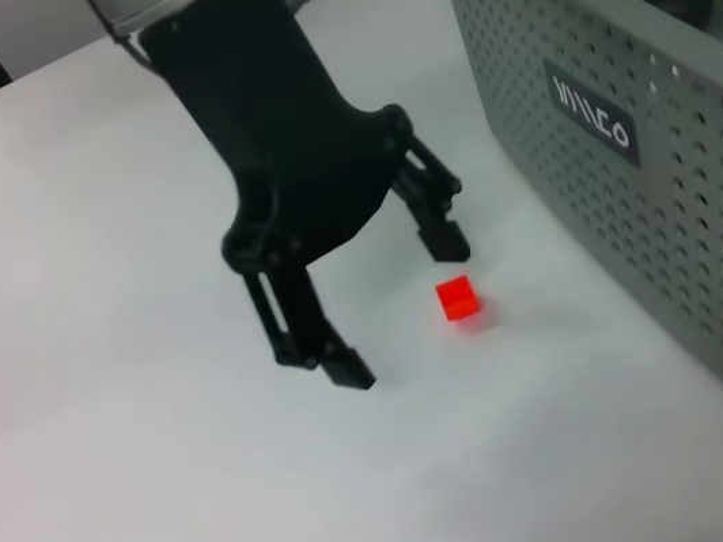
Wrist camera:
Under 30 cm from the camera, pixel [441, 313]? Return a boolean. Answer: False
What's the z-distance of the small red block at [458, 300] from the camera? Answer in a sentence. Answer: Relative to the camera, the small red block at [458, 300] sits at a depth of 36.8 cm.
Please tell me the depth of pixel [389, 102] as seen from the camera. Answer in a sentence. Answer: Looking through the camera, pixel [389, 102] is about 51.3 cm away.
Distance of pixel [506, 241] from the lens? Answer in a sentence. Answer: Pixel [506, 241] appears at a camera distance of 40.1 cm.
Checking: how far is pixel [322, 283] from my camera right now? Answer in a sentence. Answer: Relative to the camera, pixel [322, 283] sits at a depth of 42.5 cm.
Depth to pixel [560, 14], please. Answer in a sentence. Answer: Pixel [560, 14] has a depth from the camera of 26.3 cm.
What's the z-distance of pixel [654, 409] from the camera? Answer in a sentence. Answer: Pixel [654, 409] lies at roughly 31.8 cm from the camera.
